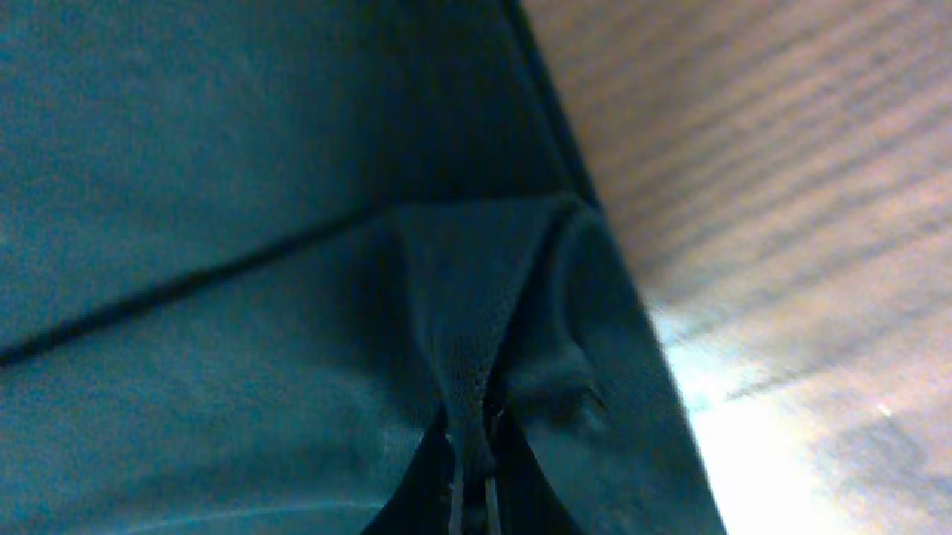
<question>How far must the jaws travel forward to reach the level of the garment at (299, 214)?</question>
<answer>0.026 m</answer>
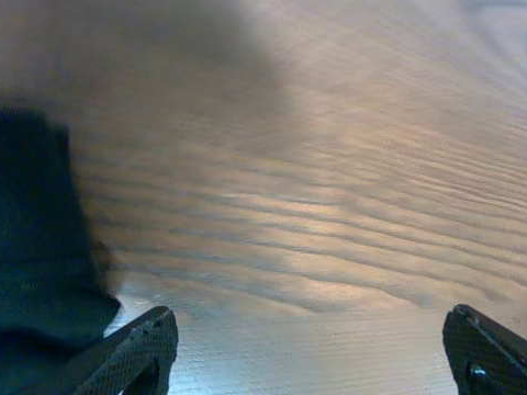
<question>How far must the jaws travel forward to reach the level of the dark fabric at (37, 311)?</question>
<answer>0.031 m</answer>
